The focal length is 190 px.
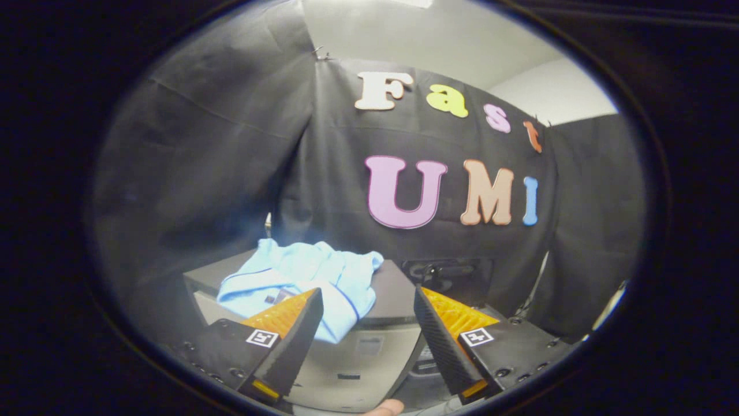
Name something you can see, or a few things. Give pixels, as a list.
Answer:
- pale blue clothes (305, 277)
- washing machine (370, 358)

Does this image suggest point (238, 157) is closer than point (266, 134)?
Yes

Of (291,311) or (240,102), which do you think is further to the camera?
(240,102)

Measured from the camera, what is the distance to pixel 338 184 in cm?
66.1

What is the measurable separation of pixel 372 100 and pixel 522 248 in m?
1.091

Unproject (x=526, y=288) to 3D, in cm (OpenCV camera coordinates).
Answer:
(91.3, 49.8, 77.5)

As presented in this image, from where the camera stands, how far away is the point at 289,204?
60.8cm

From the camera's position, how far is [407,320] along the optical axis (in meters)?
0.194

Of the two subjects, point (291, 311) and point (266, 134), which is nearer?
point (291, 311)

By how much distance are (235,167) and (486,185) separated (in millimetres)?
867

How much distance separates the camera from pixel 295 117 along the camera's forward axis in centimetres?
51.5

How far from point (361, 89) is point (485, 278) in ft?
3.201

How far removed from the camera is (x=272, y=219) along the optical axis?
60.0cm

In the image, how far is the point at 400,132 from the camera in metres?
0.667

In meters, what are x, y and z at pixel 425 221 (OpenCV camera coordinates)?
(0.190, 0.025, 0.687)

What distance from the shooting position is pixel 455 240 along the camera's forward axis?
2.317ft

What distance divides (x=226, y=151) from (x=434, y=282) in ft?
2.181

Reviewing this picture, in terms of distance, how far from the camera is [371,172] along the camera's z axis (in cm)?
66.9
